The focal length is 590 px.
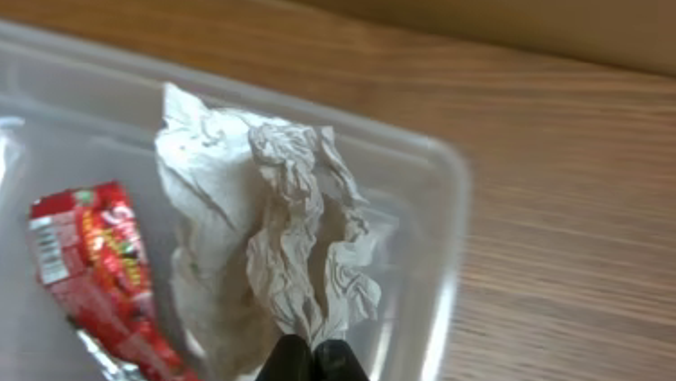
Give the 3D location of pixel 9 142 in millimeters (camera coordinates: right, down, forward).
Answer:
(-212, -31, 366)

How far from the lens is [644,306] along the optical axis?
0.350 m

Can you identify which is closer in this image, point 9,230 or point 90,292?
point 90,292

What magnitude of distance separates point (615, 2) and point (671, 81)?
3.96 inches

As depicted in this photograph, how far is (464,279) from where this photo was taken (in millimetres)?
351

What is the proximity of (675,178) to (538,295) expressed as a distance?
0.119m

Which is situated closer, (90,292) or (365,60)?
(90,292)

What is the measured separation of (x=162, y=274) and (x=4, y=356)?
3.88 inches

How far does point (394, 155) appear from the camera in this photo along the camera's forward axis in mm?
262

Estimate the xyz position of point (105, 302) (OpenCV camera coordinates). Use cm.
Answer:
(-11.9, 5.7, 29.6)

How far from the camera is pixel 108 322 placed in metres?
0.294

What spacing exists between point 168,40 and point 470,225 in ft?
0.773

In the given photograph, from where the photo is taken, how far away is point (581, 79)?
0.390 m

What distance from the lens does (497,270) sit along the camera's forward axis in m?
0.354

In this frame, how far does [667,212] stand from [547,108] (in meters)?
0.096

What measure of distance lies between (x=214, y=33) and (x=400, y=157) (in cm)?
19.8

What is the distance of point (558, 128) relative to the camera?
0.381 meters

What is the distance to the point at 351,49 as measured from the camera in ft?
1.292

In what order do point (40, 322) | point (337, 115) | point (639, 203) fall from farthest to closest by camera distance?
1. point (639, 203)
2. point (40, 322)
3. point (337, 115)

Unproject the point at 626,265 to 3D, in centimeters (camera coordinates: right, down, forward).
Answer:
(17.1, 4.4, 35.7)

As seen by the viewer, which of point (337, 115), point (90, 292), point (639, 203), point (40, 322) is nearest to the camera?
point (337, 115)

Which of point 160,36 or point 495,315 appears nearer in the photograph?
point 495,315

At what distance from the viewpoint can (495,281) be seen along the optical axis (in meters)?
0.352
